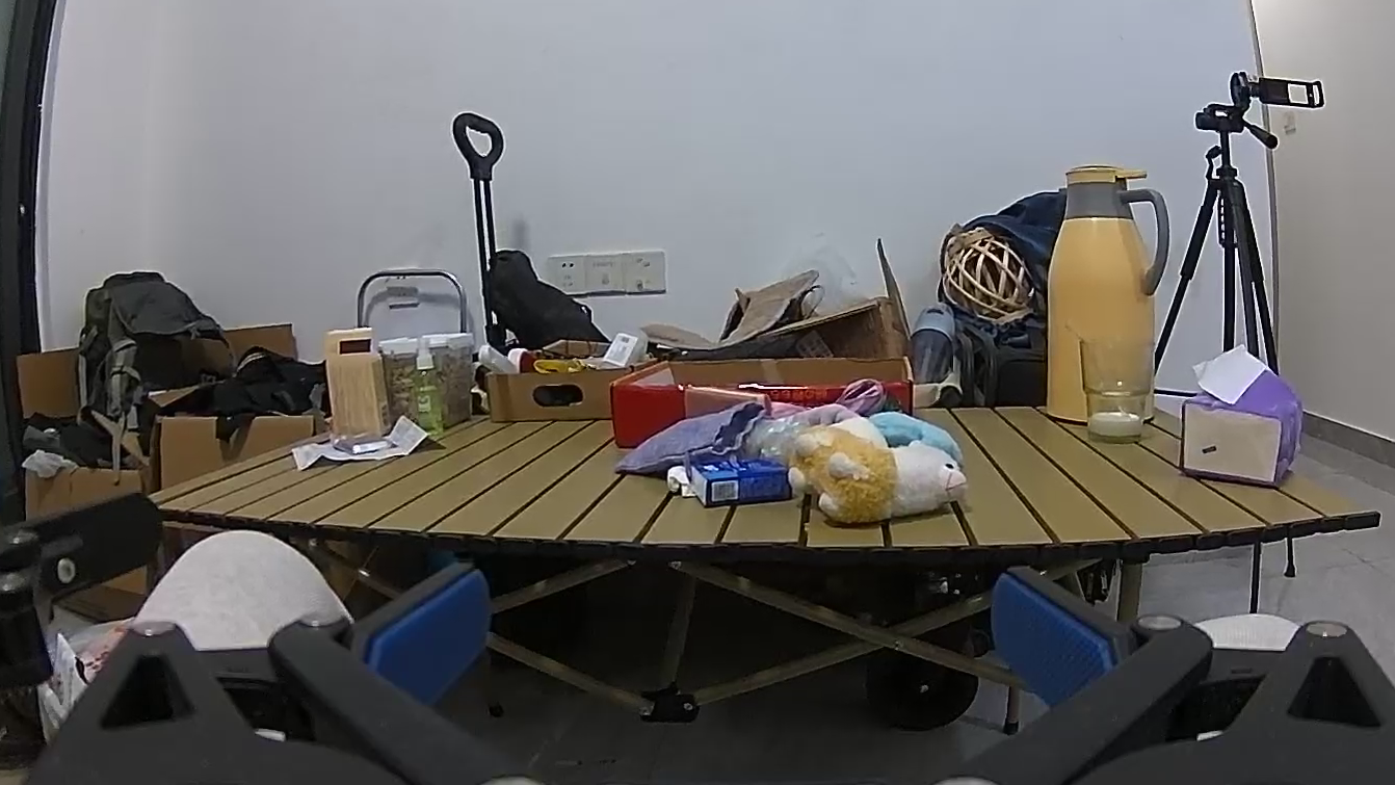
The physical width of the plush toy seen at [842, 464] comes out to 4.8 in.
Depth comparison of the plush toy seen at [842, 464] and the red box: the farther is the red box.
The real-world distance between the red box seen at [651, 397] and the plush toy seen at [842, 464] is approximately 13.4 in.
